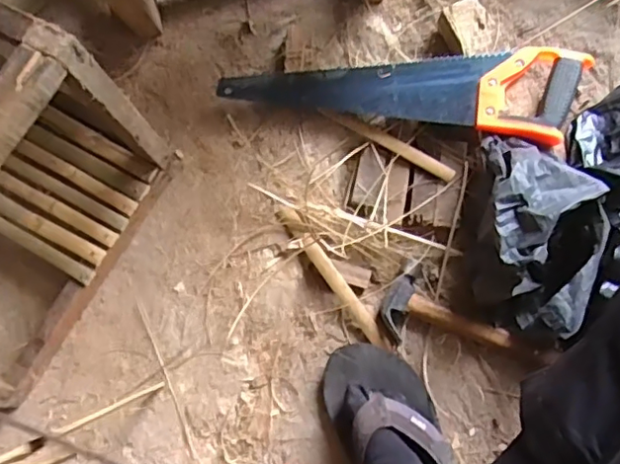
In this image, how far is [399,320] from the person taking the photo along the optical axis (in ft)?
2.271

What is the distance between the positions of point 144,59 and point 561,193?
52.6 cm

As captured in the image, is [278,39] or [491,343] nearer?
[491,343]

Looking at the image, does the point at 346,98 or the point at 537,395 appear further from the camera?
the point at 346,98

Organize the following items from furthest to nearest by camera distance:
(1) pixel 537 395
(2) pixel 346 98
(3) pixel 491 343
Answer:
(2) pixel 346 98, (3) pixel 491 343, (1) pixel 537 395

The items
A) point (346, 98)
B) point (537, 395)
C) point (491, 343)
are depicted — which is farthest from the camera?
point (346, 98)

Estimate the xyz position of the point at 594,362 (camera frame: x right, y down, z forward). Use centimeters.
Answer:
(22.8, 10.5, 46.2)

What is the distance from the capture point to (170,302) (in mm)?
696

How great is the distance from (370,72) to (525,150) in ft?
0.693

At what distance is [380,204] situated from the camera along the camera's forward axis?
2.317 feet

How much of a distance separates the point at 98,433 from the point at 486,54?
2.043 ft

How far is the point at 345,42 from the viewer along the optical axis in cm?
75.8

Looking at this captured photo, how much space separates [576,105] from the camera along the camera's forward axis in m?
0.731

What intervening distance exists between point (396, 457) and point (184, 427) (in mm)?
235

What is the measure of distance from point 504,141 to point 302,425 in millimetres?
399

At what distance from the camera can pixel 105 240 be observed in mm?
681

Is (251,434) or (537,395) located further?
(251,434)

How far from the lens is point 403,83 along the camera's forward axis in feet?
2.354

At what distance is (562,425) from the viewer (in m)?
0.464

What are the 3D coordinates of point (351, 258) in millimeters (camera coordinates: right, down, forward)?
(50, 31, 716)

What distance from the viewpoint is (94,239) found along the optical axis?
0.682 meters

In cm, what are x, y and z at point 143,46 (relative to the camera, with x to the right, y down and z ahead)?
(-20.7, -23.3, 78.4)

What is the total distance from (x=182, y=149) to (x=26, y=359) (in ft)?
0.939
